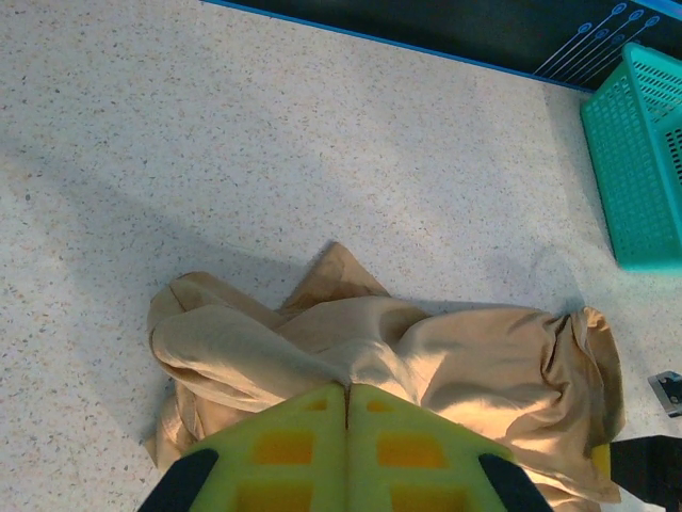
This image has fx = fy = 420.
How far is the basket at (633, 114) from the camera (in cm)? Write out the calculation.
Actual size ≈ 32.0 cm
Edges: (631, 44), (631, 270)
Apparent size = 270 - 44 = 226 px
Depth = focal length × actual size / apparent size = 420 × 32.0 / 226 = 59.5 cm
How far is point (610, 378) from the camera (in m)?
0.499
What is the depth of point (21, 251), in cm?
32.1
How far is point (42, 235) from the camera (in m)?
0.329
